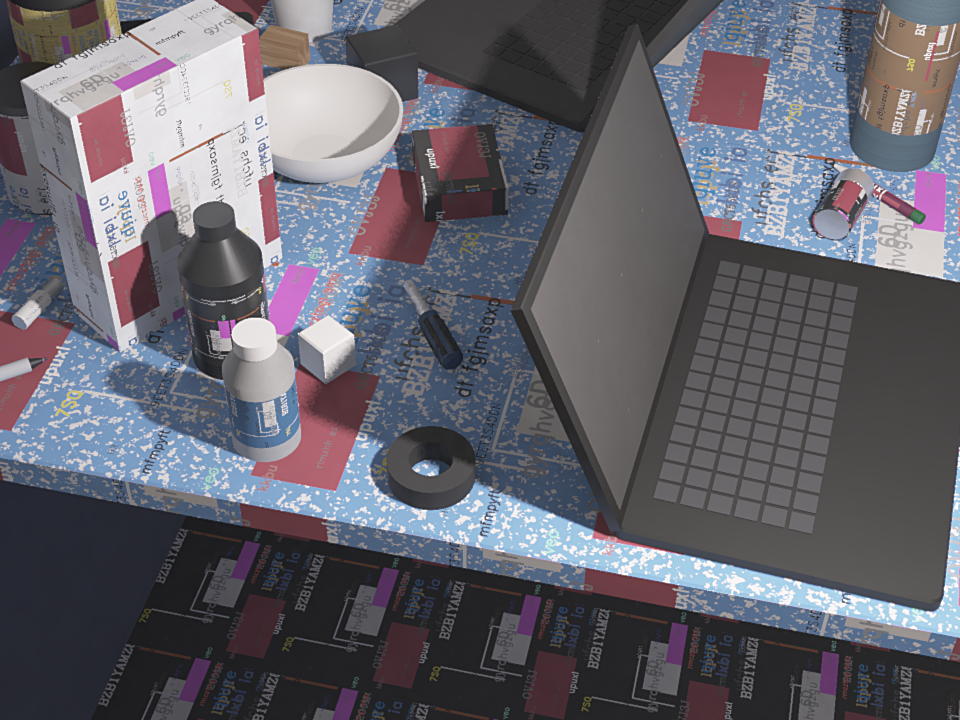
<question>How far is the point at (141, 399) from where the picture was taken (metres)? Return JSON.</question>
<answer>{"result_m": 1.18}</answer>
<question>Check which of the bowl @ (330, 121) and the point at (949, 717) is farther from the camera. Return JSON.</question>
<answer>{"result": "point at (949, 717)"}</answer>
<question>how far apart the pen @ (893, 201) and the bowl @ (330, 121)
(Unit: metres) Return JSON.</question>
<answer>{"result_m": 0.50}</answer>
